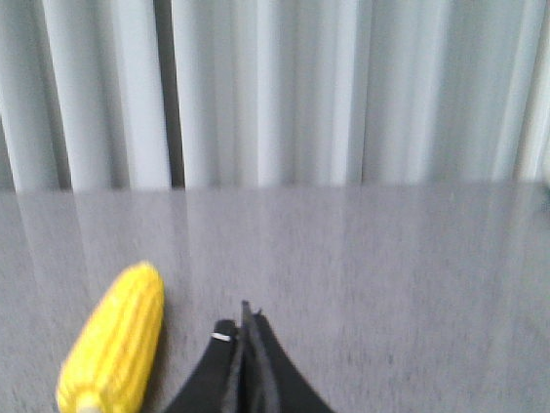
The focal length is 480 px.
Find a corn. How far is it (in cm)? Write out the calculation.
Pixel: (116, 346)
Endpoints: (78, 338), (154, 359)
Size in pixels = √((154 − 78)² + (359 − 338)²) = 79 px
Real size ≈ 5.2 cm
Distance from the camera = focal length × real size ÷ size in pixels = 480 × 5.2 ÷ 79 = 31.6 cm
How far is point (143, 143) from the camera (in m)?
0.73
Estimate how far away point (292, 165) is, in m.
0.75
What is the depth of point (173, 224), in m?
0.61
